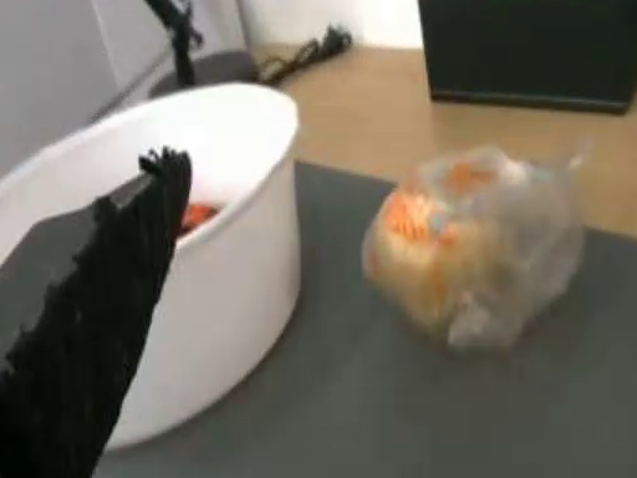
Q1. Of the spot at pixel (285, 228) and the spot at pixel (306, 229), is the latter farther from the camera? True or false?
A1. true

Q2. Give the depth of the spot at pixel (570, 274) relative to the camera.
A2. approx. 358mm

Q3. I'm checking: the spot at pixel (366, 25) further than 350mm from the camera? True or false?
A3. true

Q4. Okay, the spot at pixel (439, 316) versus the spot at pixel (350, 212): which one's closer to the camera?
A4. the spot at pixel (439, 316)

Q5. Along the viewing direction, how far away is the spot at pixel (311, 235)?
A5. approx. 511mm

